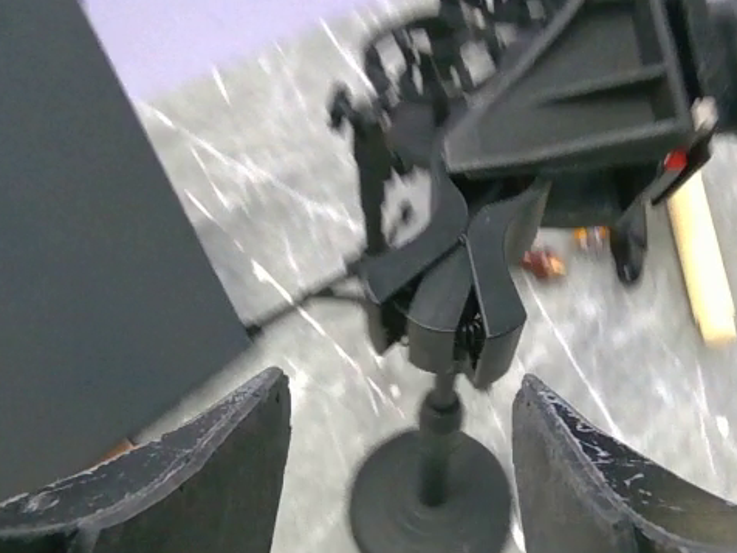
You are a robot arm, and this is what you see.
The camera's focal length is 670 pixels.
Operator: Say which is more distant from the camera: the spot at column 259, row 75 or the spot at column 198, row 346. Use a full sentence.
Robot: Of the spot at column 259, row 75 and the spot at column 198, row 346, the more distant from the viewpoint is the spot at column 259, row 75.
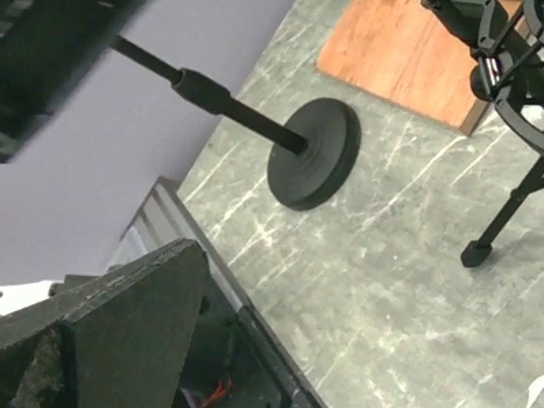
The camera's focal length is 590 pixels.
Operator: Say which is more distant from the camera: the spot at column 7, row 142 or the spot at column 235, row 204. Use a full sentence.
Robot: Of the spot at column 7, row 142 and the spot at column 235, row 204, the more distant from the viewpoint is the spot at column 235, row 204.
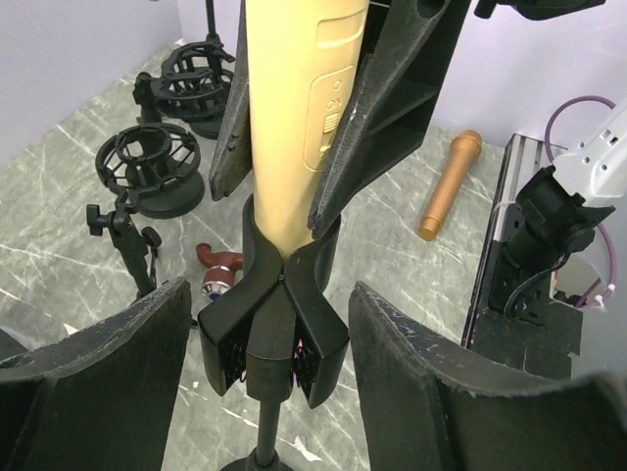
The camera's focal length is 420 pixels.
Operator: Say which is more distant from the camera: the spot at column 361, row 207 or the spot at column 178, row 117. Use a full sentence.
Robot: Of the spot at column 361, row 207 and the spot at column 178, row 117, the more distant from the viewpoint is the spot at column 361, row 207.
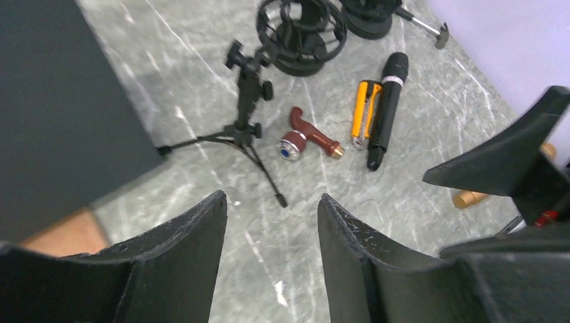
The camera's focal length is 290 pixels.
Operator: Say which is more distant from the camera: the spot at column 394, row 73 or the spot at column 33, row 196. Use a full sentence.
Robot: Of the spot at column 394, row 73 and the spot at column 33, row 196, the more distant from the viewpoint is the spot at column 394, row 73.
